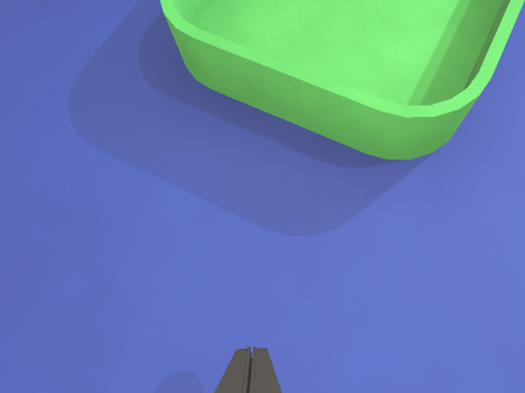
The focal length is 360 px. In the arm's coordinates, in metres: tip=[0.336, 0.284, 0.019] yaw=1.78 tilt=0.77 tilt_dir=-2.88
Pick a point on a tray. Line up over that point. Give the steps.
Tray: pixel (353, 23)
Spot straight below the gripper: (268, 357)
Offset right in the image ≈ 0.051 m
Offset up in the image ≈ 0.175 m
Image right, in the arm's axes = (cos(yaw), sin(yaw)) = (cos(1.78), sin(1.78)) = (-0.208, 0.978)
Image up, in the arm's axes = (-sin(yaw), cos(yaw)) = (-0.978, -0.208)
Move = offset right × image right + offset up × image up = 0.051 × (-0.208, 0.978) + 0.175 × (-0.978, -0.208) = (-0.182, 0.013) m
New position = tip + move = (0.336, 0.284) + (-0.182, 0.013) = (0.154, 0.297) m
Distance to move = √((-0.182)² + 0.013²) = 0.182 m
Lined up already (within 0.02 m)? 0.182 ≥ 0.02, so no
